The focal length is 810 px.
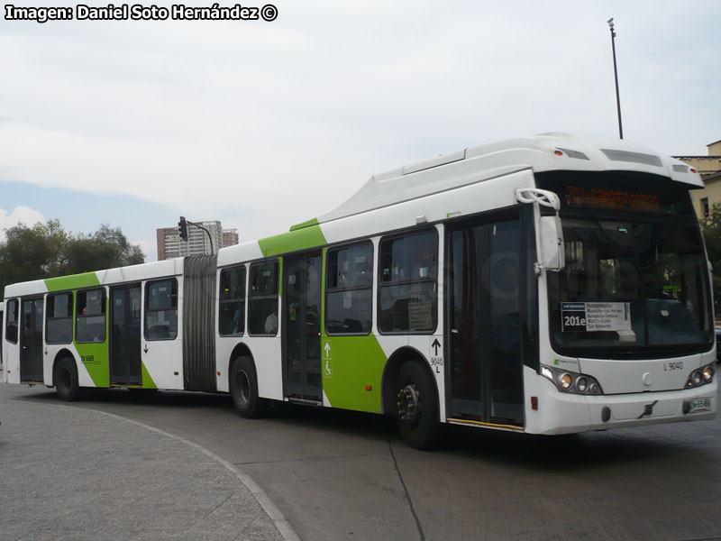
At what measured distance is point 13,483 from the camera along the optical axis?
312 inches

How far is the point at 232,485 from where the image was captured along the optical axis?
7520 mm

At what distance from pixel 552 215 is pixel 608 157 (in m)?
1.14

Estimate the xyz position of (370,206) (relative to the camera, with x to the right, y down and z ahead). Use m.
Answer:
(0.14, -0.88, 11.23)

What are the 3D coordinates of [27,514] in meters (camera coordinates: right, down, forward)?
(-2.72, 1.99, 6.61)

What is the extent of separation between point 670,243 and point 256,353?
7441 millimetres

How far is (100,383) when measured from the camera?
60.0ft

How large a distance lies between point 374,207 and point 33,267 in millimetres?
63335

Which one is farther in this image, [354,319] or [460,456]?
[354,319]

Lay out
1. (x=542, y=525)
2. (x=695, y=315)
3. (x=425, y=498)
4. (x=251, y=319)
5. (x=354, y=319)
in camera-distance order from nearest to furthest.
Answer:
(x=542, y=525)
(x=425, y=498)
(x=695, y=315)
(x=354, y=319)
(x=251, y=319)

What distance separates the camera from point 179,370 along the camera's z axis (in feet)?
53.1

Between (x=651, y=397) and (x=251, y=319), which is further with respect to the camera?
(x=251, y=319)

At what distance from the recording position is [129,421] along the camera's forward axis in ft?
43.9

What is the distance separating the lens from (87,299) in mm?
18797

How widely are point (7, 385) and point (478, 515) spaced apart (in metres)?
26.1

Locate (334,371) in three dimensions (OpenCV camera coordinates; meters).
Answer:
(-0.36, 1.43, 11.41)

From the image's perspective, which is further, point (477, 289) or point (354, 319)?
point (354, 319)

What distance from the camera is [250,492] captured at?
283 inches

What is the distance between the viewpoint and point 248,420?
13.9 meters

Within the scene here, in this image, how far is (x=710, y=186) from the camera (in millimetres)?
55094

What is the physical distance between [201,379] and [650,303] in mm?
9645

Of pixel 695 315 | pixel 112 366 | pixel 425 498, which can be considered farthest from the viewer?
pixel 112 366

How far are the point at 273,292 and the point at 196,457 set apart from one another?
4.45 m
